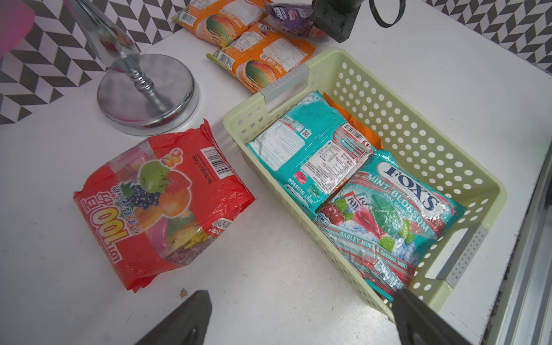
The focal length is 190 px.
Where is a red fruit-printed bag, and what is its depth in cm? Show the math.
Position in the image: (165, 197)
Opposite edges: (132, 147), (197, 255)
Size in the image = sqrt((197 - 132)**2 + (255 - 147)**2) = 126 px
Physical size ~ 14.9 cm
Distance = focal length * physical size / size in the image = 190 * 14.9 / 126 = 22.5 cm
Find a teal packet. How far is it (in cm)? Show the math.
Position in the image: (311, 149)
Opposite edges: (282, 117), (343, 183)
Size in the image = sqrt((343 - 282)**2 + (183 - 117)**2) = 90 px
Physical size ~ 12.9 cm
Distance = focal length * physical size / size in the image = 190 * 12.9 / 90 = 27.2 cm
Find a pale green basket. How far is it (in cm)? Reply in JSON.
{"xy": [332, 73], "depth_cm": 32.0}
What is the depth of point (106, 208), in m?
0.217
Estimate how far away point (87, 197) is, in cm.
21.9
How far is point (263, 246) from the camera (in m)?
0.266
